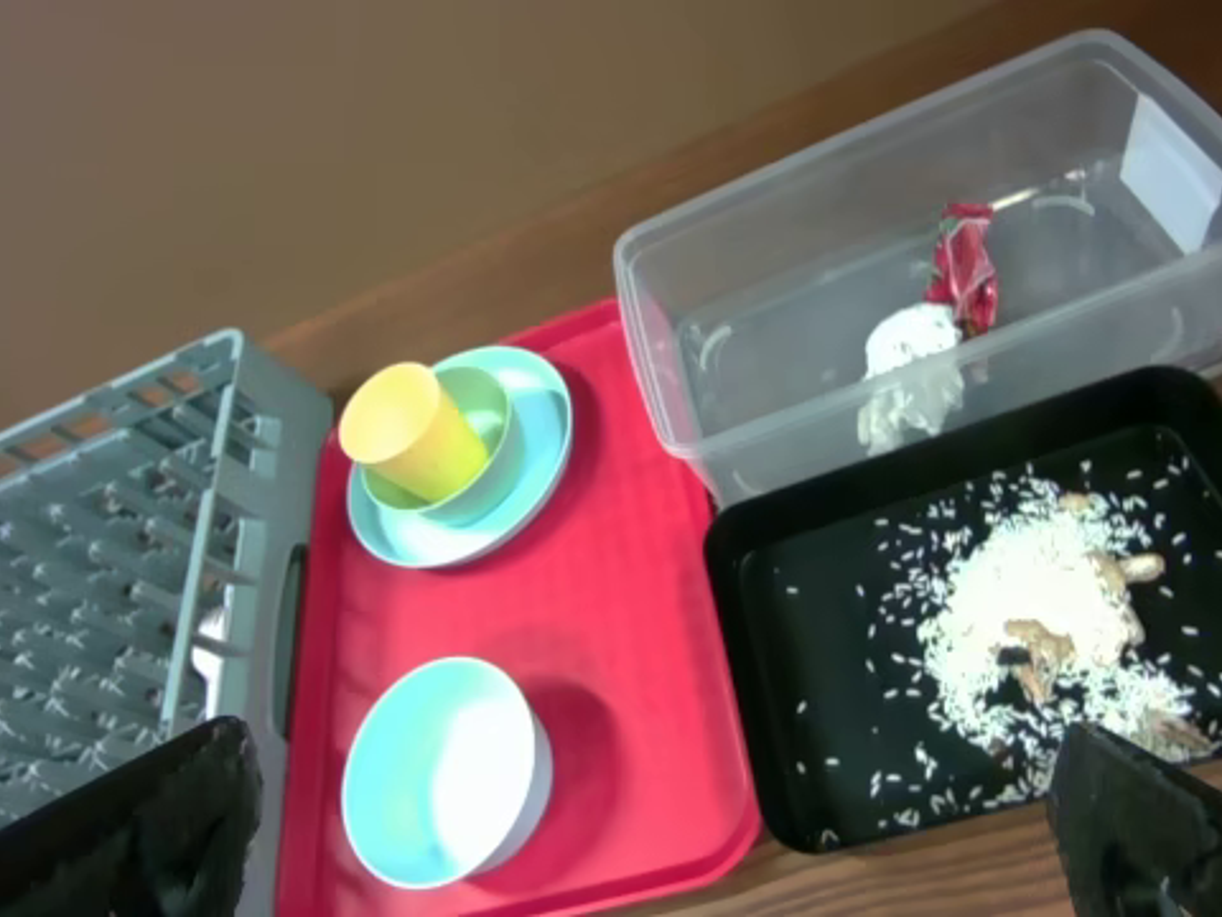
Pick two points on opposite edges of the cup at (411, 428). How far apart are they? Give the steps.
Physical span ≈ 9.7 cm
Edges: (348, 407), (488, 454)
Span in pixels = √((488 - 348)² + (454 - 407)²) = 148 px
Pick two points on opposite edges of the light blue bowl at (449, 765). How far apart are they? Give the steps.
Physical span ≈ 11.7 cm
Edges: (394, 683), (488, 870)
Span in pixels = √((488 - 394)² + (870 - 683)²) = 209 px
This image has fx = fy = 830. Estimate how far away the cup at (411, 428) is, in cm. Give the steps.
Distance = focal length · physical span / span in pixels = 830 · 9.7 / 148 = 54.4 cm
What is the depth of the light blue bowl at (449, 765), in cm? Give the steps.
Distance = focal length · physical span / span in pixels = 830 · 11.7 / 209 = 46.5 cm
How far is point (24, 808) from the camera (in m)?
0.58
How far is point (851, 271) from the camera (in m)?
0.57
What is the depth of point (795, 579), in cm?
47.1
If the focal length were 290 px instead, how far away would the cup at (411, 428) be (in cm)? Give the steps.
Distance = focal length · physical span / span in pixels = 290 · 9.7 / 148 = 19.0 cm
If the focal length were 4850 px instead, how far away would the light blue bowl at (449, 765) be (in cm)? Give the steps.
Distance = focal length · physical span / span in pixels = 4850 · 11.7 / 209 = 271.5 cm
